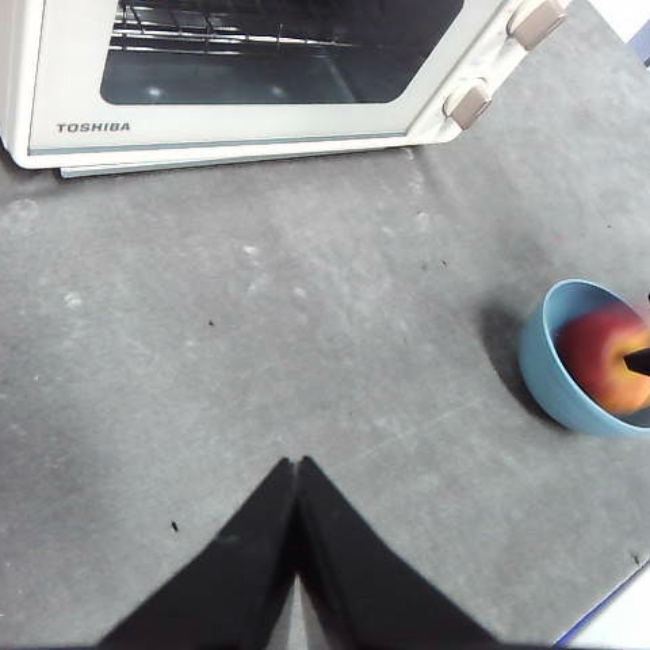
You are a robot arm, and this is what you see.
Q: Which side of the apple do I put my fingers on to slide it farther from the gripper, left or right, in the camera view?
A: left
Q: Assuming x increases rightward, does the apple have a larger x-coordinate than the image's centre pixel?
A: yes
